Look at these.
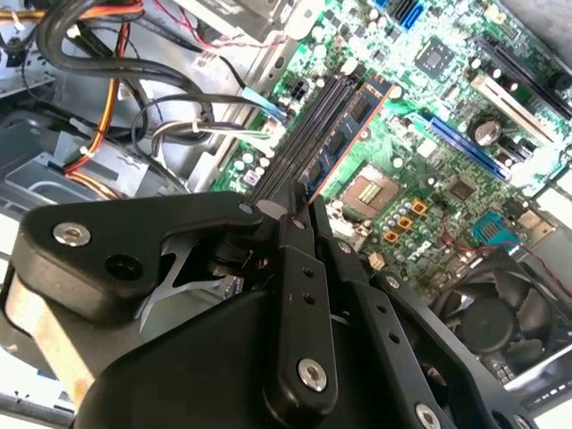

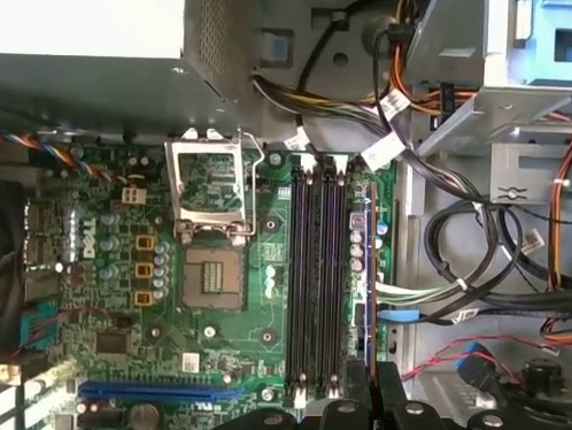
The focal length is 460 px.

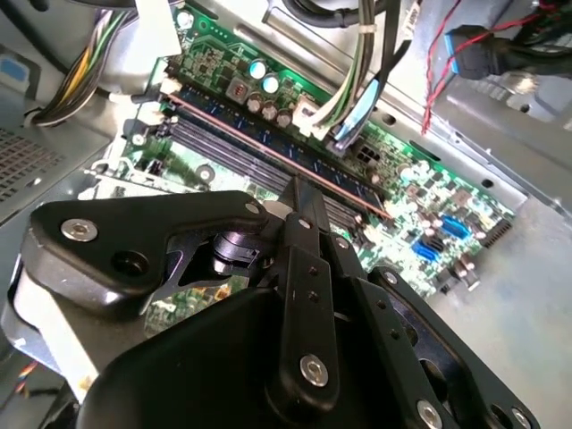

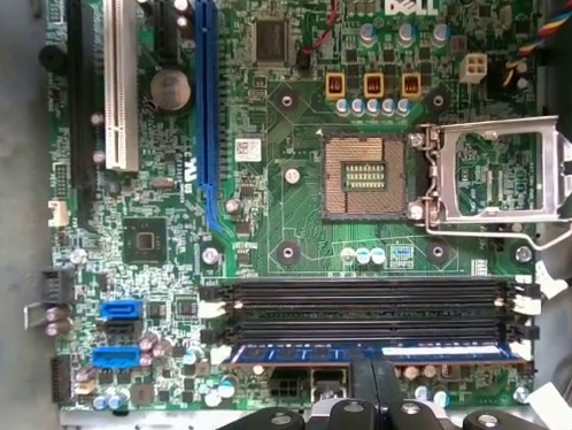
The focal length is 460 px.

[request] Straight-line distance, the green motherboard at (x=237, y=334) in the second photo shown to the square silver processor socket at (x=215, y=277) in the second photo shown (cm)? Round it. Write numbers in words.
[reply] Four centimetres.
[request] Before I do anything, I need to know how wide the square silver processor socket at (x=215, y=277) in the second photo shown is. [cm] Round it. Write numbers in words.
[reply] Four centimetres.
